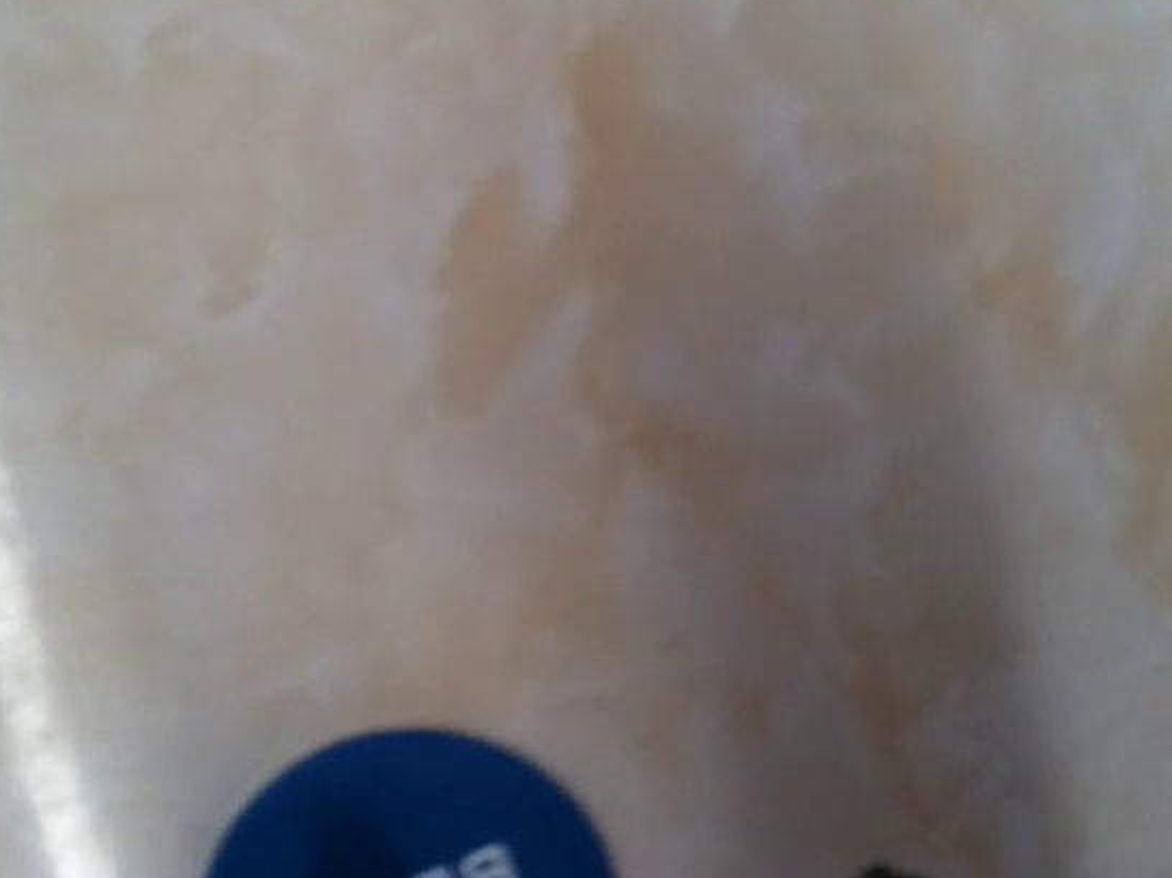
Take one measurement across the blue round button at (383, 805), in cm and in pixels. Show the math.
Actual size ≈ 3.7 cm
Opposite edges: (250, 805), (577, 805)
Apparent size = 577 − 250 = 327 px
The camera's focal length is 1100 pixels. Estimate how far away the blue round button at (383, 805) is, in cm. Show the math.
Depth = focal length × actual size / apparent size = 1100 × 3.7 / 327 = 12.4 cm
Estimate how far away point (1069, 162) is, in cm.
14.4
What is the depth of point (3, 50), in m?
0.118
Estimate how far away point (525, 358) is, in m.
0.126
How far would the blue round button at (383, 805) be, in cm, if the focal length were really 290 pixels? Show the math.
Depth = focal length × actual size / apparent size = 290 × 3.7 / 327 = 3.3 cm
